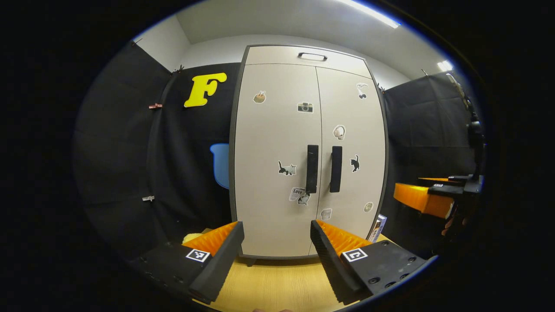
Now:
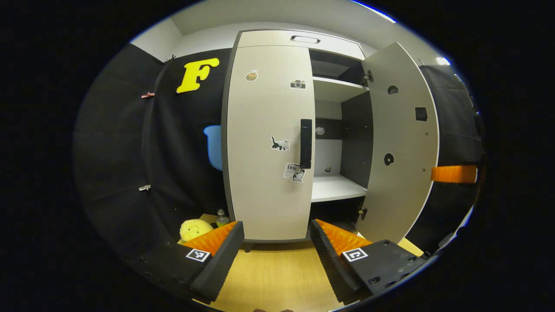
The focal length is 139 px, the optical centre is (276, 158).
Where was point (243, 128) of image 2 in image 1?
[250, 151]
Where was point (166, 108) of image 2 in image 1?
[173, 122]
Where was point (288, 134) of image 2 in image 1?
[295, 159]
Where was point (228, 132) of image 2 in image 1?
[235, 152]
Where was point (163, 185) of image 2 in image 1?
[167, 197]
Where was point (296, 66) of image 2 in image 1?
[303, 88]
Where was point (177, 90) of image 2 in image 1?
[185, 104]
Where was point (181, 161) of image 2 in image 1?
[186, 176]
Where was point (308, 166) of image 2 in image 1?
[314, 191]
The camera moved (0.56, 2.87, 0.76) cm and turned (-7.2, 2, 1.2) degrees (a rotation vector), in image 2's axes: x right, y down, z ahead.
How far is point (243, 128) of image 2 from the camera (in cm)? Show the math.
Match in image 1: (250, 151)
Lens distortion: too large to triangulate
Depth by eye: about 38.5 cm
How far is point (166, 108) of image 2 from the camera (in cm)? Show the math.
Match in image 1: (173, 122)
Lens distortion: too large to triangulate
Depth by eye: about 69.8 cm
